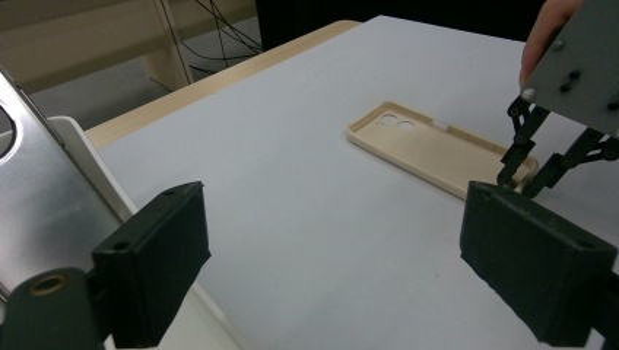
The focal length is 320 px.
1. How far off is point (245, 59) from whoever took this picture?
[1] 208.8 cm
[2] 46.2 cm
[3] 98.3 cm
1
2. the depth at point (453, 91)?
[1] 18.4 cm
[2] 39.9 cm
2
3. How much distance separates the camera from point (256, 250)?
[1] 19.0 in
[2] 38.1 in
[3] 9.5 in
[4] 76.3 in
3
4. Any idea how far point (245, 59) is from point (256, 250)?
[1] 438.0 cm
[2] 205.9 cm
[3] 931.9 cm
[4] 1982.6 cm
2
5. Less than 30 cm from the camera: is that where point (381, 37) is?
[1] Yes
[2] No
2
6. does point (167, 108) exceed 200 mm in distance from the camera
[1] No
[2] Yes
2
